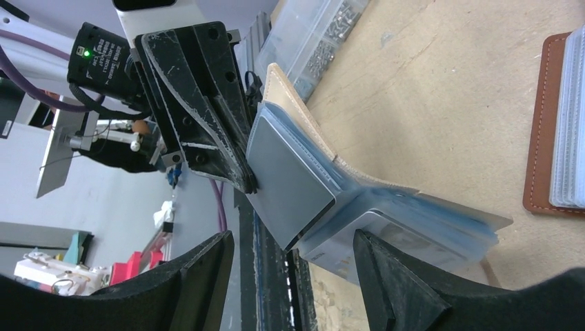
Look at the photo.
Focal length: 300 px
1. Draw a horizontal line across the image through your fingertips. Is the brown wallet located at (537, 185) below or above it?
In the image, the brown wallet located at (537, 185) is above the fingertips.
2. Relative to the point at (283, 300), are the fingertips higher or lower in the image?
In the image, the fingertips appear higher than the point at (283, 300).
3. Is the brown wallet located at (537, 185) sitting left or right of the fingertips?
The brown wallet located at (537, 185)? right.
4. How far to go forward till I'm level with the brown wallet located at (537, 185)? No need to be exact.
The brown wallet located at (537, 185): 28mm.
